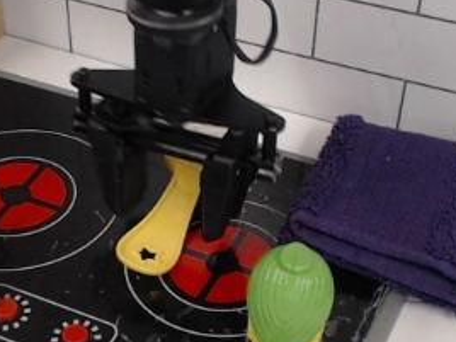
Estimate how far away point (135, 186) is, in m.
0.506
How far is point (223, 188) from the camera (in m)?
0.458
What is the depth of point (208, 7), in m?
0.423
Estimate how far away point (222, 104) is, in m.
0.452
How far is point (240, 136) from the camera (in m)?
0.452
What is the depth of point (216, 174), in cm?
45.5
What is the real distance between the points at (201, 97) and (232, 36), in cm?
3.5
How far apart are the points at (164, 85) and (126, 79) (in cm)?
3.3
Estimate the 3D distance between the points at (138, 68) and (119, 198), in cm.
7.3
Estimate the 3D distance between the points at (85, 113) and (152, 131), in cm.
3.5
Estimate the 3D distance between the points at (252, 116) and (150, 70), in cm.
4.8
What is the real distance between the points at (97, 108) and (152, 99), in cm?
4.3
